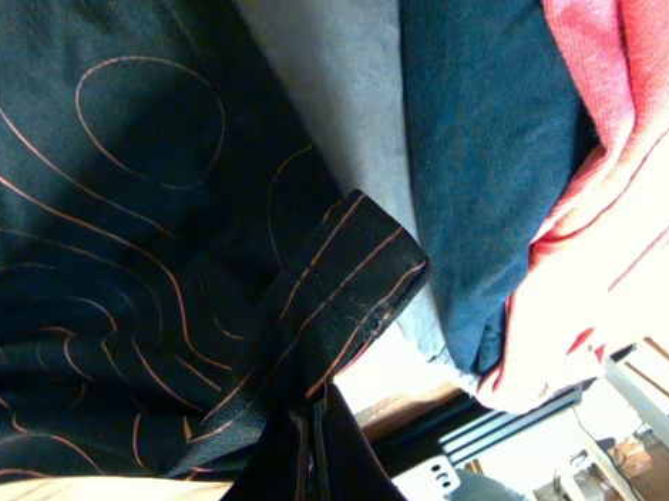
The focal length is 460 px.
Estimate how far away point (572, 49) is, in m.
0.10
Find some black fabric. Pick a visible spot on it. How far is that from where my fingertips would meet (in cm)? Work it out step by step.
Where the fingertips would meet: at (306, 423), depth ≈ 9.5 cm
Black fabric: at (500, 127), depth ≈ 12.0 cm
Ahead = object depth - fingertip depth = 12.0 - 9.5 = 2.5 cm
Right of the fingertips ≈ 5.1 cm
Down from the fingertips ≈ -6.8 cm
Distance = √(ahead² + right² + down²) = √(2.5² + 5.1² + (-6.8)²) = 8.9 cm
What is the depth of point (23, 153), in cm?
13.2
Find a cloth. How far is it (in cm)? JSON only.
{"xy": [655, 228], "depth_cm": 17.5}
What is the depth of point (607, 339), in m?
0.27
